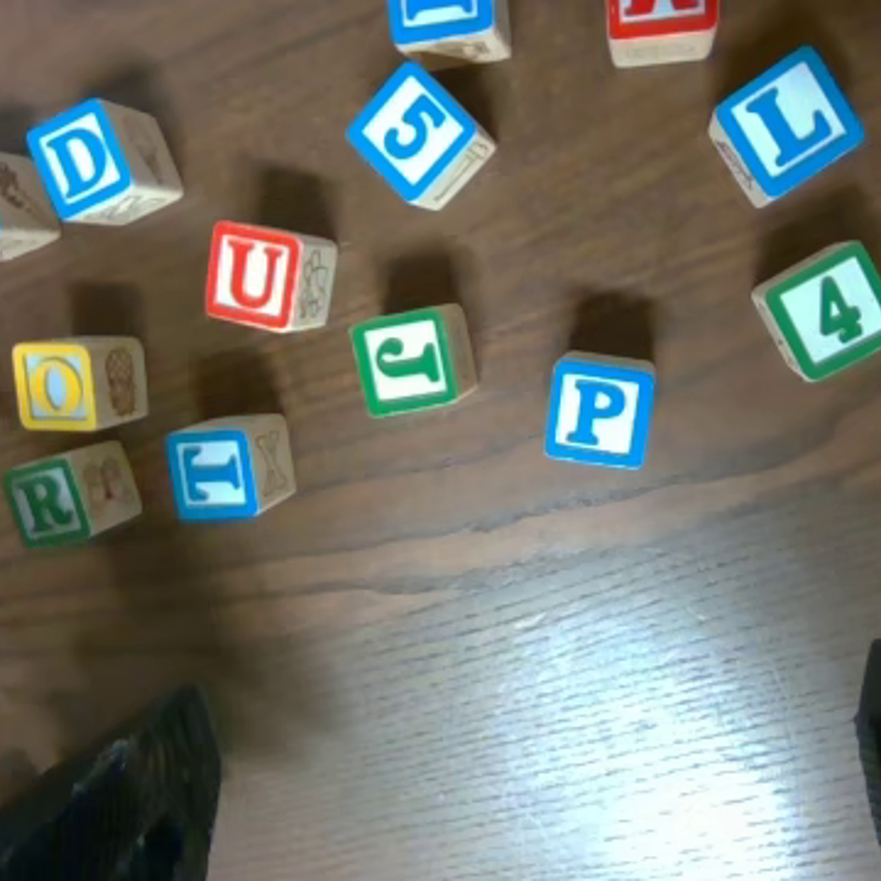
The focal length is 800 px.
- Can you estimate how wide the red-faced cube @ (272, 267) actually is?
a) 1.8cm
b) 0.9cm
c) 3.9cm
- c) 3.9cm
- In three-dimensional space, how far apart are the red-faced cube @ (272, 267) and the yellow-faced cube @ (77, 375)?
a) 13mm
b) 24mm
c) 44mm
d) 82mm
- d) 82mm
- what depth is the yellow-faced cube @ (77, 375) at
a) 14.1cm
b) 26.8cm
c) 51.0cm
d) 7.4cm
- b) 26.8cm
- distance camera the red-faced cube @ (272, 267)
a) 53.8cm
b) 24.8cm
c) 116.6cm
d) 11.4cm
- b) 24.8cm
